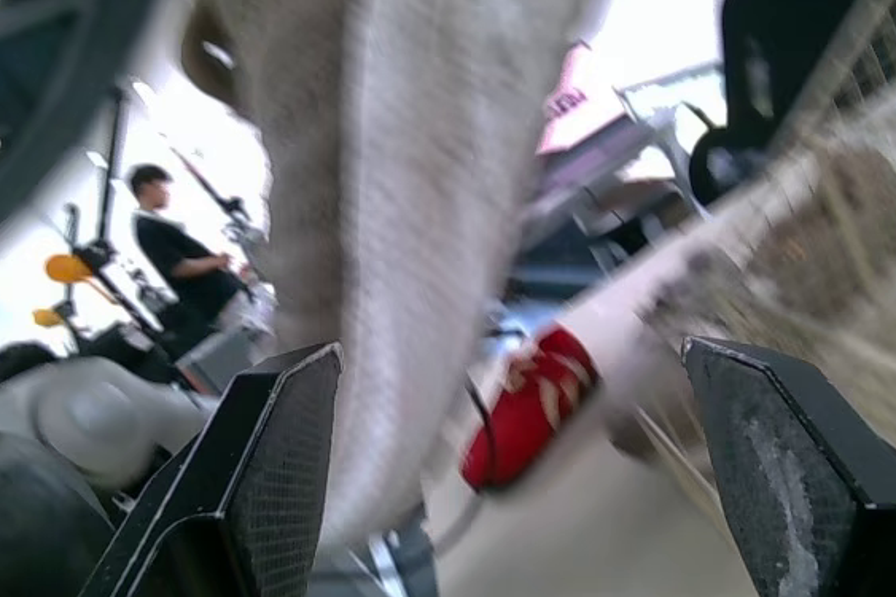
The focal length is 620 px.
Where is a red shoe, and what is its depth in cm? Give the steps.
Position in the image: (551, 378)
Endpoints: (466, 482), (578, 341)
Span in pixels = √((578 - 466)² + (482 - 341)²) = 180 px
Real span ≈ 16.0 cm
Distance from the camera = focal length × real span / span in pixels = 620 × 16.0 / 180 = 55.1 cm
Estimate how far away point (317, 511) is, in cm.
9.1
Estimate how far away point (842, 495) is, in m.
0.062
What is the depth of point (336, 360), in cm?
10.6
